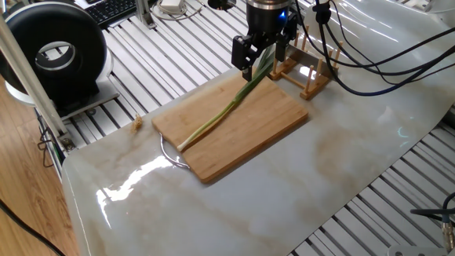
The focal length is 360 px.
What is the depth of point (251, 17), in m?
0.62
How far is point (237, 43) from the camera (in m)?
0.64
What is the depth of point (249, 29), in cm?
64.5
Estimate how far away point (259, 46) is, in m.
0.66
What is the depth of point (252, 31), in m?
0.64
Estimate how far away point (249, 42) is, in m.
0.68
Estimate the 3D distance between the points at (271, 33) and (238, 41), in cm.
7.3
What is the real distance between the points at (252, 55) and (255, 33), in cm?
4.4
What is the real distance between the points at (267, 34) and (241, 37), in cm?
5.6
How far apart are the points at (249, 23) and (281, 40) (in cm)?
8.5
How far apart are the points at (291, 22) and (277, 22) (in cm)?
8.3
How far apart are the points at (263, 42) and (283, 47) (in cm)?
8.4
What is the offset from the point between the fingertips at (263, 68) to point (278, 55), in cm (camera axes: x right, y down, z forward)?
3.0, -3.0, 1.1
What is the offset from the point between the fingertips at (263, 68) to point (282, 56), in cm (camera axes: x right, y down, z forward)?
3.7, -2.5, 0.3
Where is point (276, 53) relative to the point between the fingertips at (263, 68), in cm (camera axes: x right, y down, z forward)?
2.6, -3.5, 1.1
